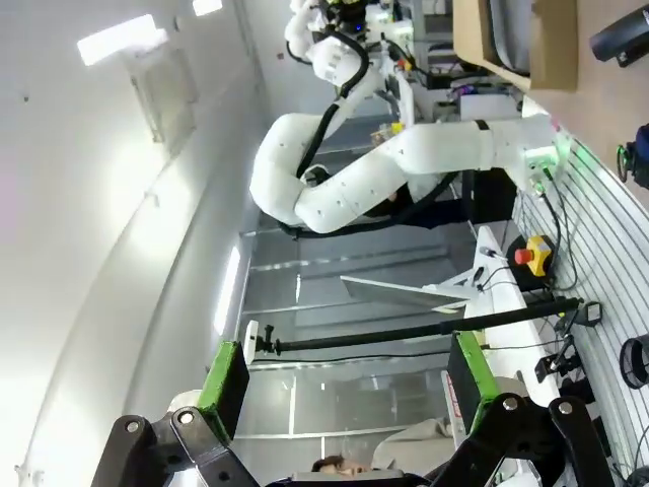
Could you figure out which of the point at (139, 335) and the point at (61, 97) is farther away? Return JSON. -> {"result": "point at (139, 335)"}
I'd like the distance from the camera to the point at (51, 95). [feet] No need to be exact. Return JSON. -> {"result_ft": 5}
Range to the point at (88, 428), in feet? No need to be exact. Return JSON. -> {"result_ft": 5}
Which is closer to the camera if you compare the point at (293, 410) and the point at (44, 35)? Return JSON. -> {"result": "point at (44, 35)"}
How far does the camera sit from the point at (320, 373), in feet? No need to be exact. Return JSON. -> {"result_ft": 11}
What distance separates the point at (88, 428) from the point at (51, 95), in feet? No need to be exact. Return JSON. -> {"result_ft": 6}
